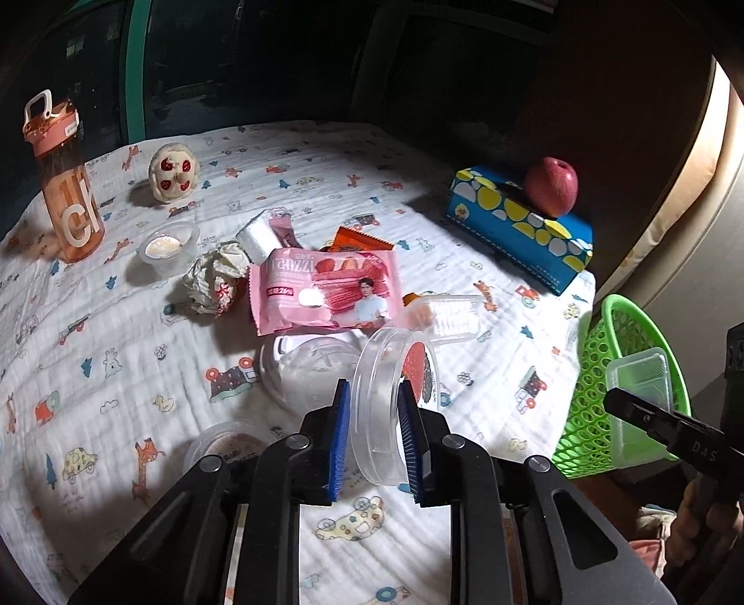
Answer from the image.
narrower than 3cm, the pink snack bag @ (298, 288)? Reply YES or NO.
NO.
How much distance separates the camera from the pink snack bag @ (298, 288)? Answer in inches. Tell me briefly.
From where the picture was taken, the pink snack bag @ (298, 288) is about 8.5in away.
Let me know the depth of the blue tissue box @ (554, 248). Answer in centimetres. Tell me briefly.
The blue tissue box @ (554, 248) appears at a camera distance of 32.1cm.
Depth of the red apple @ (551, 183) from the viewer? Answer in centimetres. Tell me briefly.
Looking through the camera, the red apple @ (551, 183) is about 28.9cm away.
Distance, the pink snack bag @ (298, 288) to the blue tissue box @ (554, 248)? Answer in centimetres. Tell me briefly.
The straight-line distance between the pink snack bag @ (298, 288) and the blue tissue box @ (554, 248) is 32.7cm.
